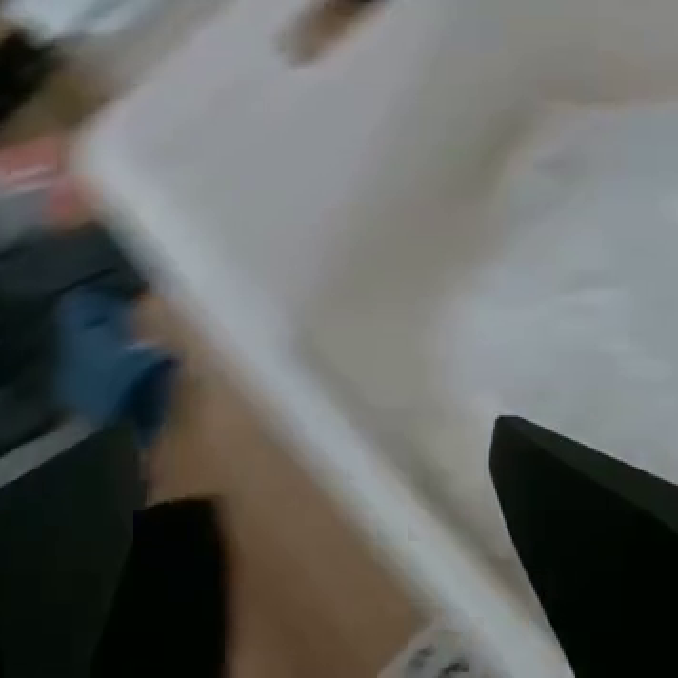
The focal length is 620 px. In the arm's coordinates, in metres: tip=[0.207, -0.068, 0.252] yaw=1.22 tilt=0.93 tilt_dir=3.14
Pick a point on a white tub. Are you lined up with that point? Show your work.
White tub: at (290, 176)
Spot straight below the gripper: (495, 589)
Offset right in the image ~ -0.056 m
Offset up in the image ~ 0.184 m
Image right, in the arm's axes = (cos(yaw), sin(yaw)) = (cos(1.22), sin(1.22)) = (0.344, 0.939)
Image up, in the arm's axes = (-sin(yaw), cos(yaw)) = (-0.939, 0.344)
Move = offset right * image right + offset up * image up = -0.056 * (0.344, 0.939) + 0.184 * (-0.939, 0.344) = (-0.192, 0.011) m
Target = tip + move = (0.207, -0.068) + (-0.192, 0.011) = (0.015, -0.057) m
Distance to move = sqrt((-0.192)**2 + 0.011**2) = 0.192 m
Lined up (within 0.02 m)? 0.192 >= 0.02, so no
